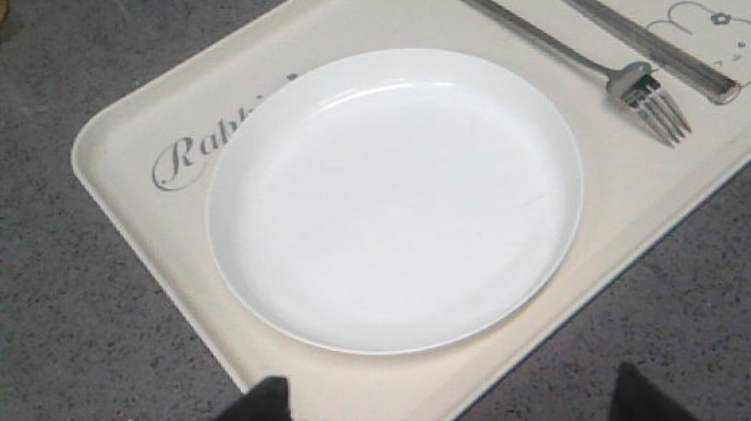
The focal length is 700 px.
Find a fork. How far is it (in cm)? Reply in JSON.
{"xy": [632, 88], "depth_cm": 37.7}
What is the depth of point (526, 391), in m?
0.303
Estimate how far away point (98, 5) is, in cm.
46.3
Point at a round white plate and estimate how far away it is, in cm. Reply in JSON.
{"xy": [396, 199], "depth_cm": 35.9}
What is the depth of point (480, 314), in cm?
32.1
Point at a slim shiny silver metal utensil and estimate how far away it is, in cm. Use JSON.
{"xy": [690, 69], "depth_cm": 39.0}
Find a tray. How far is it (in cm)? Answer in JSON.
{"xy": [367, 413], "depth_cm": 30.3}
